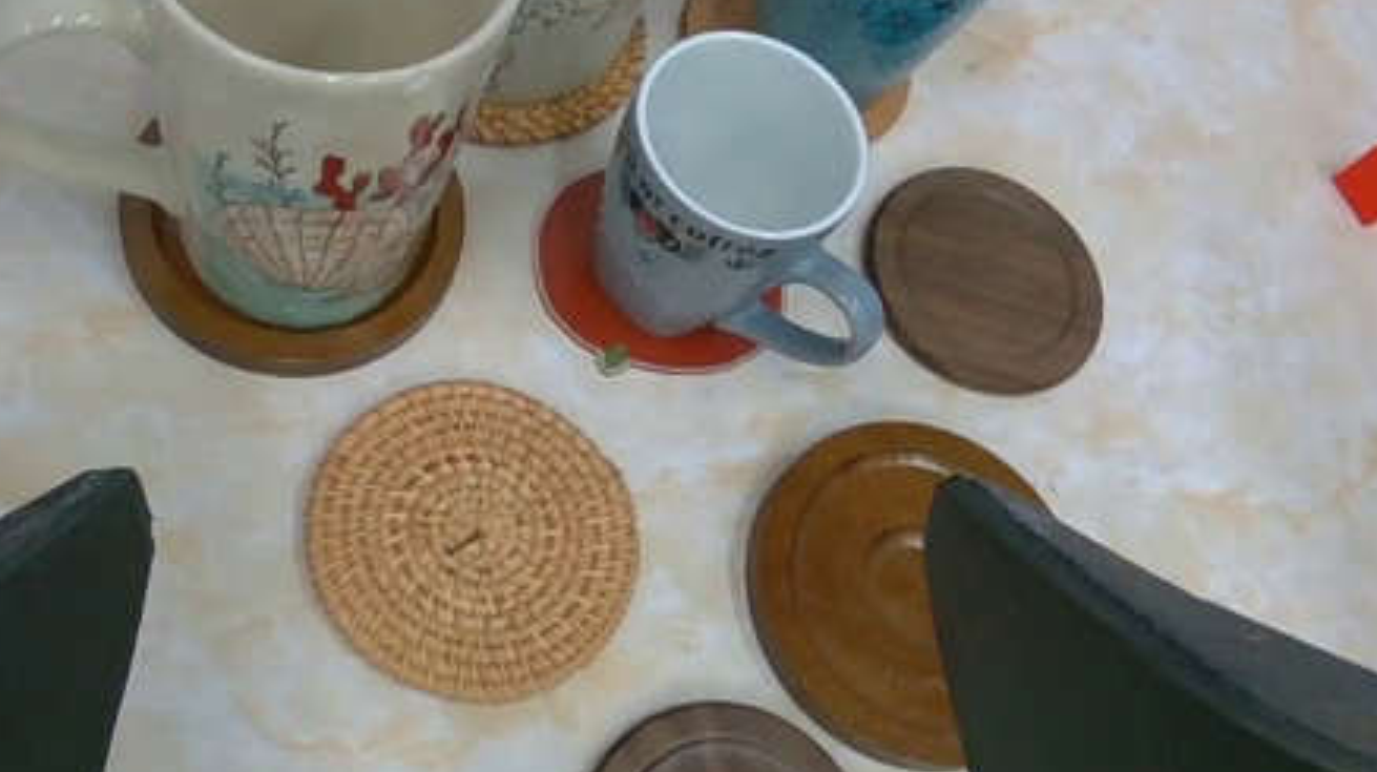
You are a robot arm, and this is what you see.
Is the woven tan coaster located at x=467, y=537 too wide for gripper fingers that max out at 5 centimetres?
Yes
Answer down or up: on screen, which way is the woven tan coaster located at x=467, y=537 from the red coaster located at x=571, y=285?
down
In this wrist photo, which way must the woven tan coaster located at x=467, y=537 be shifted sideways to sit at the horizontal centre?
right
